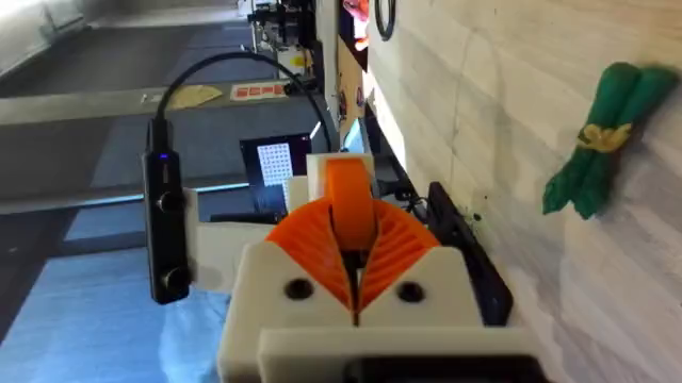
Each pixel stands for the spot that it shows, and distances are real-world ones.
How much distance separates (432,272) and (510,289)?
252 mm

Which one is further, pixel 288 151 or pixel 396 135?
pixel 288 151

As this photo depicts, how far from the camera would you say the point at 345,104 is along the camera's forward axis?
188.7 cm

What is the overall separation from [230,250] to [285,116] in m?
2.99

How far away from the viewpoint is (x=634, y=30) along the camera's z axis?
0.21 m

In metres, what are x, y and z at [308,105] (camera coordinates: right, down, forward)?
(-0.306, -0.660, 3.202)

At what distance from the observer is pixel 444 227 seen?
0.46 metres

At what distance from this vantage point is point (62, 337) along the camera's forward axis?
2.44 metres

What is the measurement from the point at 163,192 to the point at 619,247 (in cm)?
32.6

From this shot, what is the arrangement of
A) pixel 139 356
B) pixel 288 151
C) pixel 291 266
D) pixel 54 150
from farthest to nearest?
pixel 54 150
pixel 139 356
pixel 288 151
pixel 291 266

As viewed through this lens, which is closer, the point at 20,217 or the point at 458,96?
the point at 458,96

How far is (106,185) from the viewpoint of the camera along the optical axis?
10.795ft

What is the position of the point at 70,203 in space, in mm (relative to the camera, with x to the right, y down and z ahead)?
(-2327, 150, 3296)

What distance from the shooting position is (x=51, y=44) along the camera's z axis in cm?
547.6

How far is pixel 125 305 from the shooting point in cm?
264.2

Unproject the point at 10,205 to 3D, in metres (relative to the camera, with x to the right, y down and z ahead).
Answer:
(-2.787, 0.165, 3.234)

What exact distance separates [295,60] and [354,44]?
3997 millimetres

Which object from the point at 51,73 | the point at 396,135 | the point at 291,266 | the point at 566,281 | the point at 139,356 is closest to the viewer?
the point at 291,266

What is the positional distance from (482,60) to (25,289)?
3.42 metres

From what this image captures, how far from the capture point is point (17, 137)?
3.08 meters

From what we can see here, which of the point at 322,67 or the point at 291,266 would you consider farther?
the point at 322,67

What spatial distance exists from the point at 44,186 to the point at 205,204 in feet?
4.28

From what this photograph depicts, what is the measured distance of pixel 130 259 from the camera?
295.8 centimetres
